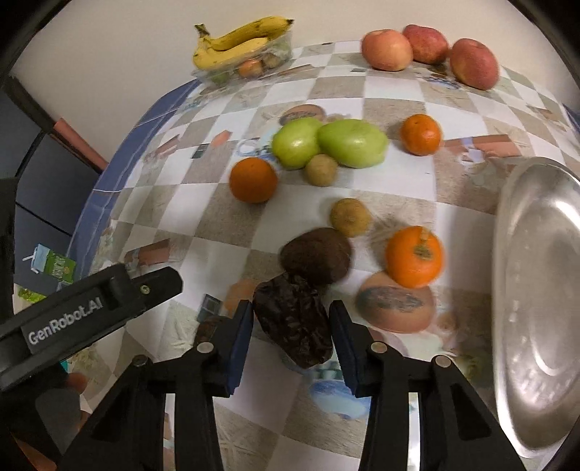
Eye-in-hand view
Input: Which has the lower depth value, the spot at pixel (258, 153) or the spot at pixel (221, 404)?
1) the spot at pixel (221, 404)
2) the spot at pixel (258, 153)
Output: 1)
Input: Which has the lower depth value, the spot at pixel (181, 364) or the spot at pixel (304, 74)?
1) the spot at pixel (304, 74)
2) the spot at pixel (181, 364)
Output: 2)
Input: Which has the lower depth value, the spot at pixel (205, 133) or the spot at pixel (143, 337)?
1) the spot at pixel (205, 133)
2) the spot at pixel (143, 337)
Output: 2)
